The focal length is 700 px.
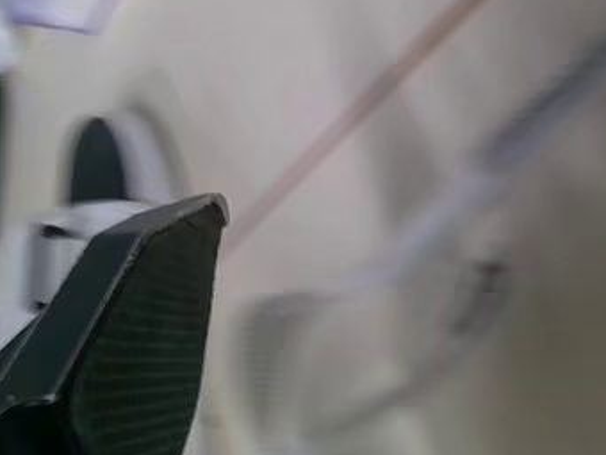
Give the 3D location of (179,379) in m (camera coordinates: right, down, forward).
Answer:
(-0.014, 0.018, 0.087)

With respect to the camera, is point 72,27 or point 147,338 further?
point 72,27

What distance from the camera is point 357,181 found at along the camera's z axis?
0.637 feet

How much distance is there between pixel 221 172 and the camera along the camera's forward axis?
0.837 ft

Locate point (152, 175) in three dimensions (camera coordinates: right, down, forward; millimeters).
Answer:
(-59, -21, 290)

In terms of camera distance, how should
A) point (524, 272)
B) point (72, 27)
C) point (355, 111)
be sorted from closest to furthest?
point (524, 272), point (355, 111), point (72, 27)

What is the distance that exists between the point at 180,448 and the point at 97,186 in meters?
0.218

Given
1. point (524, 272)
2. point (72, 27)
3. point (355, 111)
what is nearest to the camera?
point (524, 272)

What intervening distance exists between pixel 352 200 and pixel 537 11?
0.249 feet

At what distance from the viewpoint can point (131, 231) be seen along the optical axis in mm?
83

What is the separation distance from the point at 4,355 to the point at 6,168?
0.445m

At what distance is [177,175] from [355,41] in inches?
4.55

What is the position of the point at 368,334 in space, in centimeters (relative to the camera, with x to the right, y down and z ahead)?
(1.8, 2.9, 19.1)

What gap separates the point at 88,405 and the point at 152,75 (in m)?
0.251

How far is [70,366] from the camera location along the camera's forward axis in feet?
0.214

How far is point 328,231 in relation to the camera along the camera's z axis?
20.5cm

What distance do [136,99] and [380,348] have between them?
179mm

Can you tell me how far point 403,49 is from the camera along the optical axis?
177 millimetres

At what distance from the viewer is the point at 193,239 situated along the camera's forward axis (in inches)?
3.71

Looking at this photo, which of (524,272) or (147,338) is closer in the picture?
(147,338)

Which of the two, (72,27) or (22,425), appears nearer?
(22,425)

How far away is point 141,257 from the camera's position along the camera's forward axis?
0.077m

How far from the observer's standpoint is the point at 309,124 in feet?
0.693
